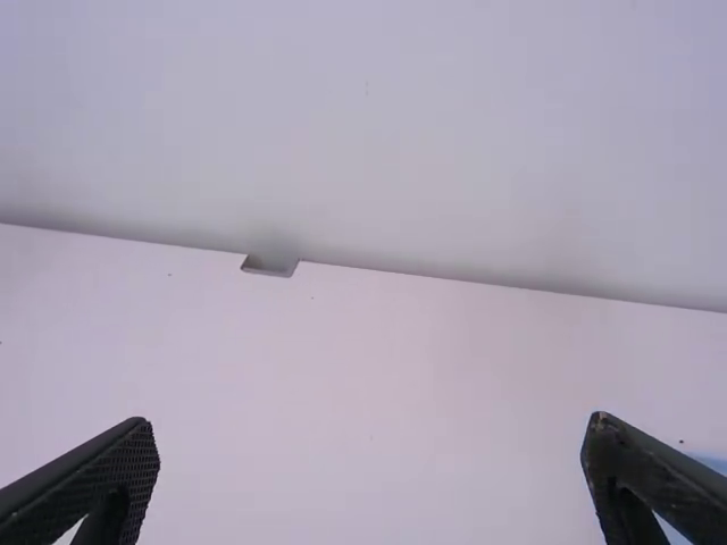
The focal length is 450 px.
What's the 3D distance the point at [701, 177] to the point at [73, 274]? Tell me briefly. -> The distance is about 0.673 m.
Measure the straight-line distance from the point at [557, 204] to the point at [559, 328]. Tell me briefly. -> 0.126 m
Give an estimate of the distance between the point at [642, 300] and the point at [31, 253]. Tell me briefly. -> I get 0.741 m.
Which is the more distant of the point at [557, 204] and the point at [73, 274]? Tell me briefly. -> The point at [73, 274] is further.
